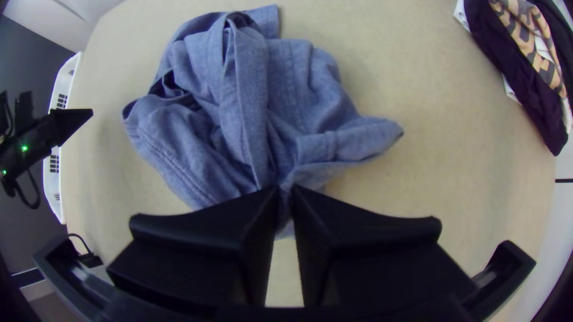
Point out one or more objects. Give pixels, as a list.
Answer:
- shirt [304,101]

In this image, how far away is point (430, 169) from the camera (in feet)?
0.58

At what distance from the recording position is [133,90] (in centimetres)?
26.1

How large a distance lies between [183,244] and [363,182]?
0.18 metres

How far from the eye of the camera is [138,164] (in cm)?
23.9

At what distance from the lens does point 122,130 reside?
0.839 ft

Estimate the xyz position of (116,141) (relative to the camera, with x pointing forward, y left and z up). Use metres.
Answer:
(0.256, 0.286, -0.007)

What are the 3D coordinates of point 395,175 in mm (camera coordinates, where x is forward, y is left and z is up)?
(183, -109, -39)

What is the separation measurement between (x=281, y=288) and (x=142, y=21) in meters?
0.51

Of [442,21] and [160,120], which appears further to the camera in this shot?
[442,21]

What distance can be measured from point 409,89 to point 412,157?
0.239ft

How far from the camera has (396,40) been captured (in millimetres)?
200

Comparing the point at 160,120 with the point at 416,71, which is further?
the point at 416,71

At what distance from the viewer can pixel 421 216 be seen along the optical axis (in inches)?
6.72

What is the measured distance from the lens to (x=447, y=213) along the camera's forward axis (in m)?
0.16

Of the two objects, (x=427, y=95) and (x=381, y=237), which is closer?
(x=381, y=237)

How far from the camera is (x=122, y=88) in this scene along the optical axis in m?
0.27
